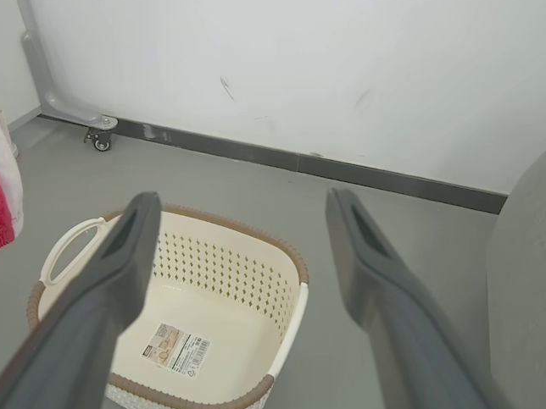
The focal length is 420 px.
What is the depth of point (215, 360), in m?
0.55
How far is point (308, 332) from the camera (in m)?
0.58
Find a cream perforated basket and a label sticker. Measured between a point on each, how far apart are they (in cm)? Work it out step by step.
Cream perforated basket: at (225, 297), depth ≈ 61.3 cm
Label sticker: at (176, 350), depth ≈ 56.3 cm
Offset across the image ≈ 8.9 cm
Depth offset = 61.3 − 56.3 = 5.0 cm
Distance = √(offset across the image² + depth offset²) = √(8.9² + 5.0²) = 10.2 cm
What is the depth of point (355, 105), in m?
0.72
